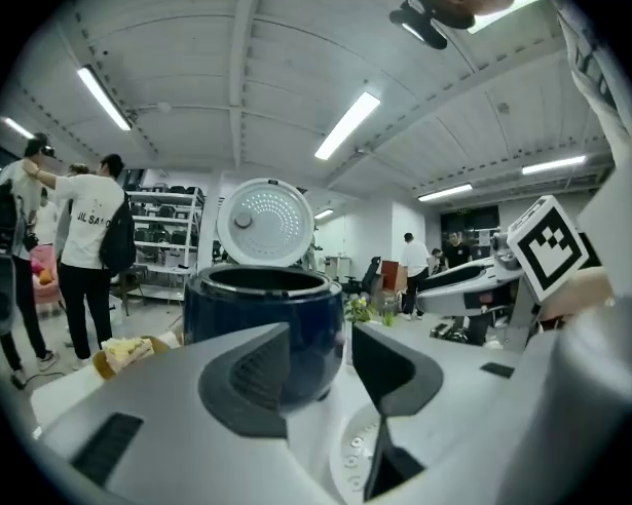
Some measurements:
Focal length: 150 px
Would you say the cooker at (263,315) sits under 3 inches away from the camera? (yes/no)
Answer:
no
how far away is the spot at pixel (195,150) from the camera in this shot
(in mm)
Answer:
about 2224 millimetres
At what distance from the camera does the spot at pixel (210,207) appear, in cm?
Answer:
about 256.6 centimetres
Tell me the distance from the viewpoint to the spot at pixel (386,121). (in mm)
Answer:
about 1589 millimetres
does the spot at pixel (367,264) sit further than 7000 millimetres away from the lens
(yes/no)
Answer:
no
